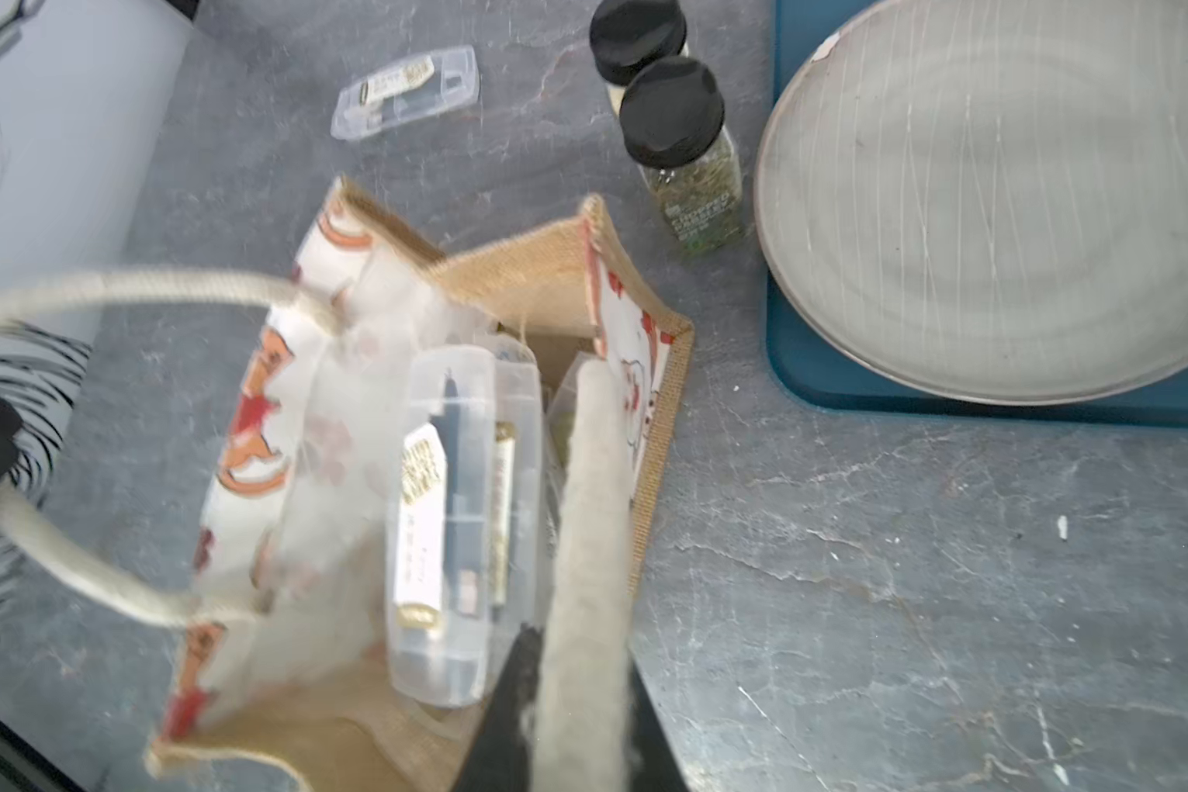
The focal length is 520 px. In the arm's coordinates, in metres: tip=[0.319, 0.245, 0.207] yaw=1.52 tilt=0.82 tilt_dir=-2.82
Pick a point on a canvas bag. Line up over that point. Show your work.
Canvas bag: at (363, 774)
Going straight down, the gripper lands at: (711, 567)
Error right in the image: about -0.099 m
Error up in the image: about -0.055 m
Image right, in the arm's axes = (cos(yaw), sin(yaw)) = (cos(1.52), sin(1.52)) = (0.051, 0.999)
Image up, in the arm's axes = (-sin(yaw), cos(yaw)) = (-0.999, 0.051)
Move = error right * image right + error up * image up = -0.099 * (0.051, 0.999) + (-0.055) * (-0.999, 0.051) = (0.050, -0.102) m
Target = tip + move = (0.319, 0.245) + (0.050, -0.102) = (0.369, 0.143) m
Distance to move = sqrt(0.050^2 + (-0.102)^2) = 0.114 m
Already lined up (within 0.02 m)? 0.114 >= 0.02, so no
